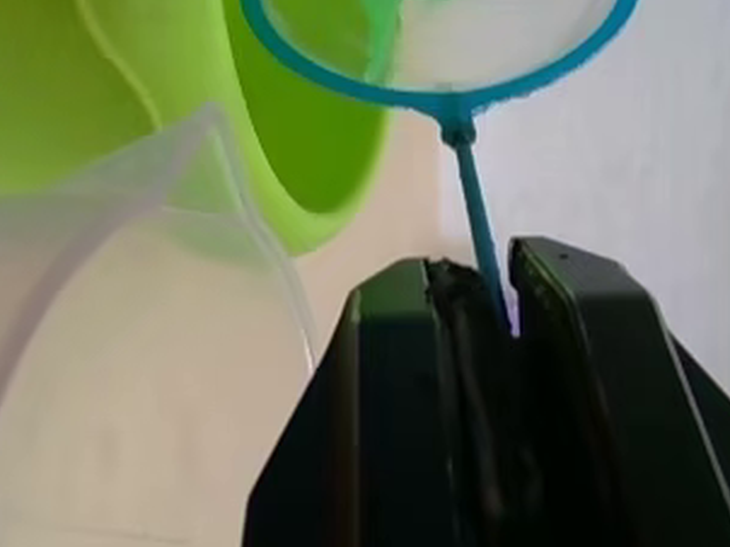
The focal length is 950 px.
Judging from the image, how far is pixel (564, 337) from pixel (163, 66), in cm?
about 12 centimeters

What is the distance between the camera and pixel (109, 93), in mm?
about 173 millimeters

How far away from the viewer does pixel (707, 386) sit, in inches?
about 3 inches

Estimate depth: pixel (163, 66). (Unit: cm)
about 17 centimeters

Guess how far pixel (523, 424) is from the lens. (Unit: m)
about 0.07 meters

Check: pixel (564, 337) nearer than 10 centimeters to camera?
yes

